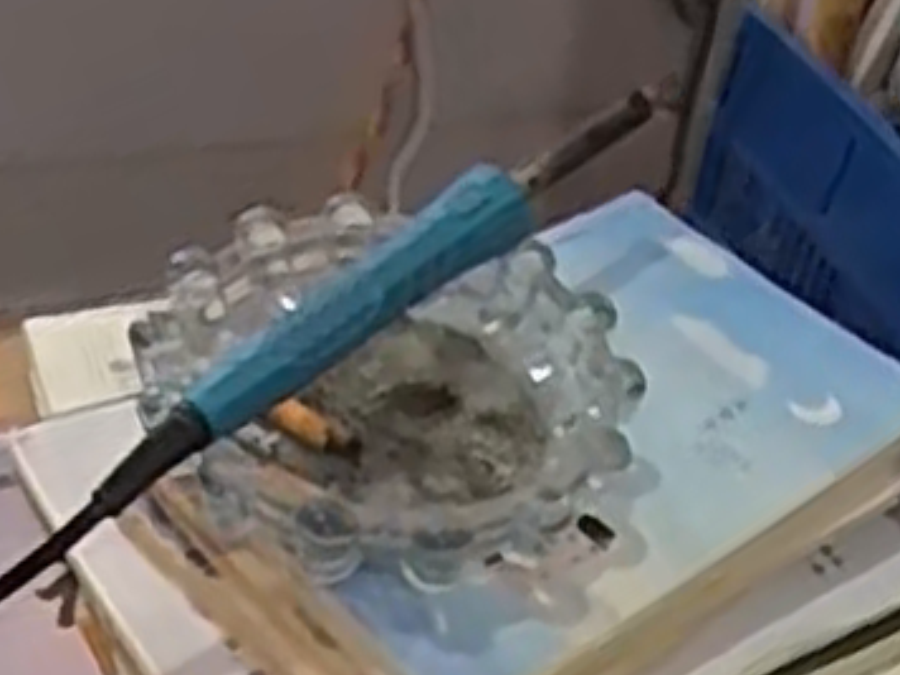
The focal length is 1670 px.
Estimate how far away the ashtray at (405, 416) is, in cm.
46.1
